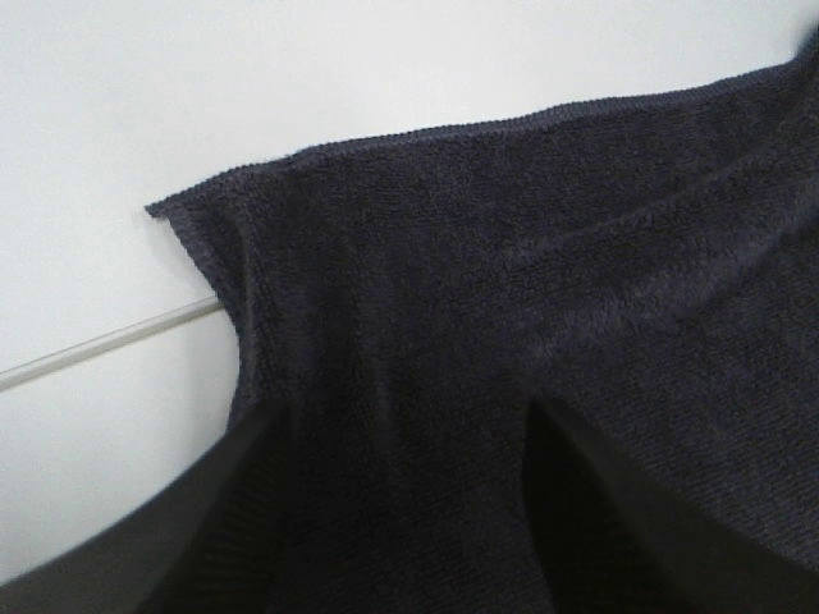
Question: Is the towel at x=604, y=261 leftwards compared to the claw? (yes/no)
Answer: no

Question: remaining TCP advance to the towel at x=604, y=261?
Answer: 7 cm ahead.

